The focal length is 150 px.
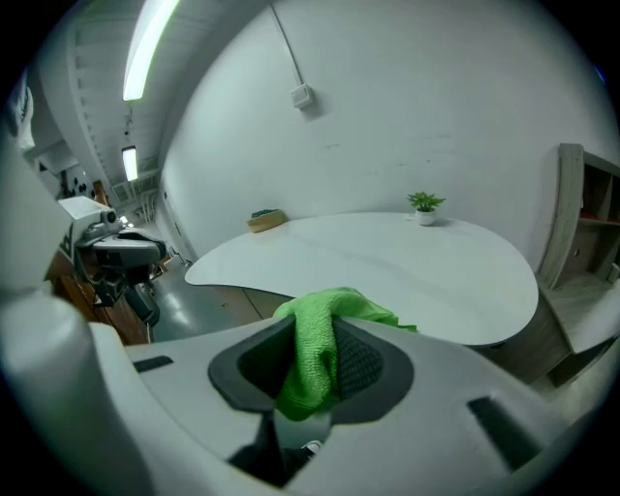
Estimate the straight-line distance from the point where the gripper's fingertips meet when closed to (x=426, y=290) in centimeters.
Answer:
20.7

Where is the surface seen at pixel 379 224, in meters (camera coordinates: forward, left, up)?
(0.471, -0.232, 0.069)

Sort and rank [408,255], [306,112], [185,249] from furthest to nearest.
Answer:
[185,249] > [306,112] > [408,255]

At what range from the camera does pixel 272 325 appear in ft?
0.28

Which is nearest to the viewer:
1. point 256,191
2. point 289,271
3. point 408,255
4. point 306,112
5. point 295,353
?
point 295,353

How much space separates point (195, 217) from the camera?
1792 millimetres

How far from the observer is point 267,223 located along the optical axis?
2.675 ft

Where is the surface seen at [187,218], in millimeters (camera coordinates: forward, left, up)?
(2024, 2136, 443)

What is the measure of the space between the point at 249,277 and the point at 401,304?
36.3cm

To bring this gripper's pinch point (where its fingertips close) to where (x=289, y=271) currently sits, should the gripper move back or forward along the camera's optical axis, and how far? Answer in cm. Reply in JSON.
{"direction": "forward", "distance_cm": 25.0}

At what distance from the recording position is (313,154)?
63.4 cm

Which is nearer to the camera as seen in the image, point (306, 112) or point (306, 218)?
point (306, 112)

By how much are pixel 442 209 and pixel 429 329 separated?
1.860 feet

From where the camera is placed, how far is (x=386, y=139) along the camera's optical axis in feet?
1.52

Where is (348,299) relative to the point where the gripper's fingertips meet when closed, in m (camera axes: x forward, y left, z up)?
(0.002, -0.036, 0.009)

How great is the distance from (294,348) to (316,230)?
0.52 metres

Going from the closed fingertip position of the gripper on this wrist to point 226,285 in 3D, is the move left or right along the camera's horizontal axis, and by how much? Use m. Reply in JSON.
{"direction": "left", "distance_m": 0.242}

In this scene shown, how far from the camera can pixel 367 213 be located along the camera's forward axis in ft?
1.99

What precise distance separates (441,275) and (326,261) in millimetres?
244

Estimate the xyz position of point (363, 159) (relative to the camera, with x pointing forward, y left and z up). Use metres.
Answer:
(0.543, -0.218, 0.358)

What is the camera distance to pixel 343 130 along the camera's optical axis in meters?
0.52

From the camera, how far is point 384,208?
598mm

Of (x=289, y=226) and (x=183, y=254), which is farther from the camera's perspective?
(x=183, y=254)

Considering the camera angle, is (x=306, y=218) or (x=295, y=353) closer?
(x=295, y=353)

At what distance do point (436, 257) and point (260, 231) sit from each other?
81.6 centimetres

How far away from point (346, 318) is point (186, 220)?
10.099ft

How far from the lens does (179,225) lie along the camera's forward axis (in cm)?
258.6
